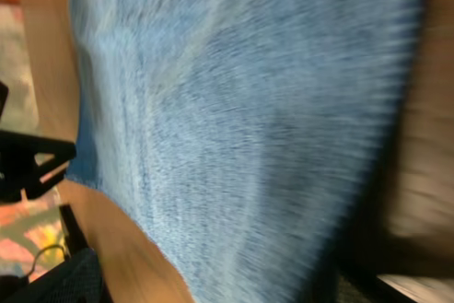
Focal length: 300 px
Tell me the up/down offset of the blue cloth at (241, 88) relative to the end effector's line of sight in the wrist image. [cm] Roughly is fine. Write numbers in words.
Up: five centimetres.
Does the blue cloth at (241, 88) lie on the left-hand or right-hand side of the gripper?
Right.
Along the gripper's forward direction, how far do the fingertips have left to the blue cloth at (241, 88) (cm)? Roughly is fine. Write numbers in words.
Four centimetres.
